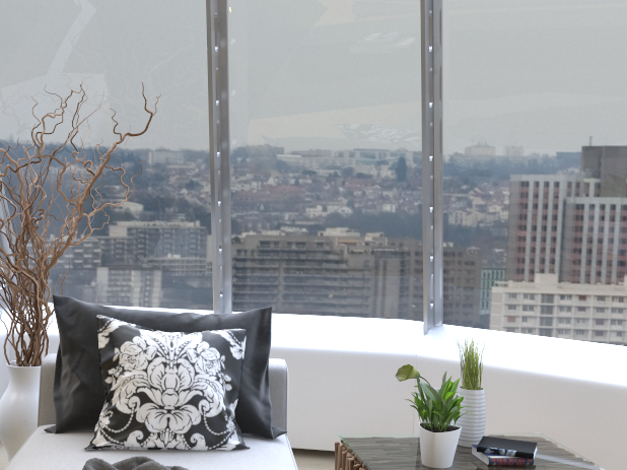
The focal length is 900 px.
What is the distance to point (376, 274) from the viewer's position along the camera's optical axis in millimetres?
5486

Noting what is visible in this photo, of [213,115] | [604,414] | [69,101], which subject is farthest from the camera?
[69,101]

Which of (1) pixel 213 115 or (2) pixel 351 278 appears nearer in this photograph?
(1) pixel 213 115

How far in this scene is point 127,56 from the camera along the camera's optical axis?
17.0 feet

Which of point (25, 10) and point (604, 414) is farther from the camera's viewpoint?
point (25, 10)

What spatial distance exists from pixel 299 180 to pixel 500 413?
5.70ft

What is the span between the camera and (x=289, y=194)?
536 centimetres

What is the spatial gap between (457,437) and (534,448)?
0.35 m

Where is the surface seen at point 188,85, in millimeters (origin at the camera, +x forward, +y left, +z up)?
(5196, 725, 861)

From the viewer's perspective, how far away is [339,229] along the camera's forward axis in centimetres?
541

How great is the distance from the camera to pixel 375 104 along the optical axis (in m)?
5.16

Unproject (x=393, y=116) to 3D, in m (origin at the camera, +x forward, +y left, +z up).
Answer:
(5.17, -0.44, 0.67)

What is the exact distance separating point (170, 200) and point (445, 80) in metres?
1.75

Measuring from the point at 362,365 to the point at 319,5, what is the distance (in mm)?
2001

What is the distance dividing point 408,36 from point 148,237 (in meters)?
1.94

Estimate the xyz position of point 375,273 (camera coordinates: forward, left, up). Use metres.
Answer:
(5.48, -0.37, -0.23)

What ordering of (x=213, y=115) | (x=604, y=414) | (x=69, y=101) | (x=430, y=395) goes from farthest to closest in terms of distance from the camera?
(x=69, y=101), (x=213, y=115), (x=604, y=414), (x=430, y=395)

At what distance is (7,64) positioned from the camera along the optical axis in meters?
5.23

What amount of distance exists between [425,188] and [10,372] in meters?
2.42

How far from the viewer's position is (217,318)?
158 inches

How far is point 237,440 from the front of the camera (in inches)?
141

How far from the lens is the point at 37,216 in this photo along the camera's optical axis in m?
5.53

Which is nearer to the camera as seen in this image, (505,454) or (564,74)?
(505,454)
